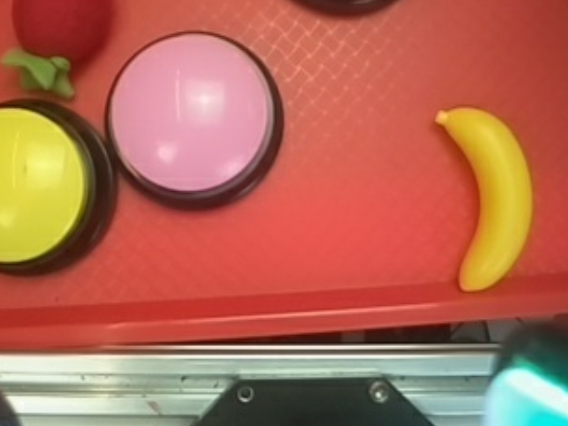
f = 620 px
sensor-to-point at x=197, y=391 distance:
28.5 centimetres
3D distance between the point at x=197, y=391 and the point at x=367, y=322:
8.6 centimetres
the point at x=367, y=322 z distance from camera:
29.3 centimetres
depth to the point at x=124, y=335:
28.6 centimetres
